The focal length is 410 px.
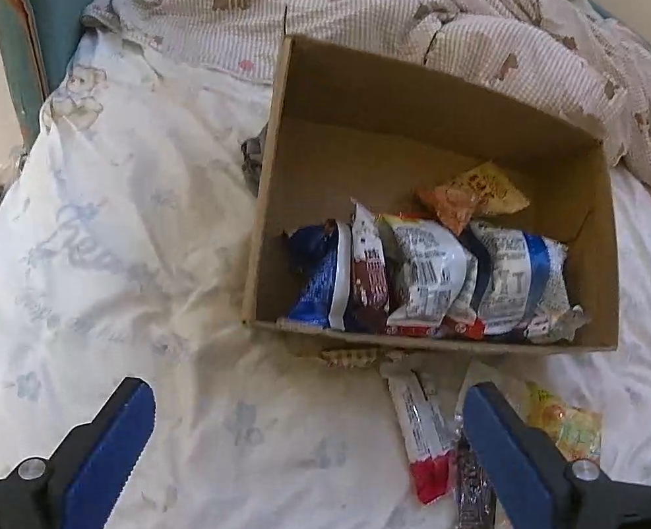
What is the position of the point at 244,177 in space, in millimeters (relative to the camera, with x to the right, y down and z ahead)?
(-76, -82, 370)

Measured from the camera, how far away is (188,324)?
26.9cm

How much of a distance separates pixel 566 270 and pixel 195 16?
610 millimetres

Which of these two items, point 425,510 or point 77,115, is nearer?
point 425,510

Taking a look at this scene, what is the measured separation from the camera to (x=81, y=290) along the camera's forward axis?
26.1 cm

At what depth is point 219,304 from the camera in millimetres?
284

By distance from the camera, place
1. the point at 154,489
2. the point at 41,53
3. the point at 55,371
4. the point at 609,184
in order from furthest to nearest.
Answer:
1. the point at 41,53
2. the point at 609,184
3. the point at 55,371
4. the point at 154,489

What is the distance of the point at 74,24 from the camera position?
0.422m

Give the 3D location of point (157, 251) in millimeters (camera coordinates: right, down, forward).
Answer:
(-131, -11, 299)

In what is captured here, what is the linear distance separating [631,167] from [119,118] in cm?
81.8

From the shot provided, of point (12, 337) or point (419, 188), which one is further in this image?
point (419, 188)

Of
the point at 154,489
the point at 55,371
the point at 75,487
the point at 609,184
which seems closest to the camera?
the point at 75,487

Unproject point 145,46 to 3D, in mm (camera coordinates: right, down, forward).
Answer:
(-237, -294, 450)

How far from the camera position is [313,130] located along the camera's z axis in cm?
32.9

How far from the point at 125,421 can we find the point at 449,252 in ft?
0.754

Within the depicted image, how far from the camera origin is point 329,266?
254 millimetres

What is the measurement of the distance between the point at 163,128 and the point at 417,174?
26.0cm

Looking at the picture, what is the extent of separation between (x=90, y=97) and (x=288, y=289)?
34.8 cm

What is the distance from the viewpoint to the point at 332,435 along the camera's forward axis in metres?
0.251

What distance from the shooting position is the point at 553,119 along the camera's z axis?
27.3 centimetres

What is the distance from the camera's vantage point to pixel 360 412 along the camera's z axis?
26.4 centimetres

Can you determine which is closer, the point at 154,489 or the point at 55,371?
the point at 154,489

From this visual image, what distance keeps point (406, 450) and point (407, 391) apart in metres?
0.042
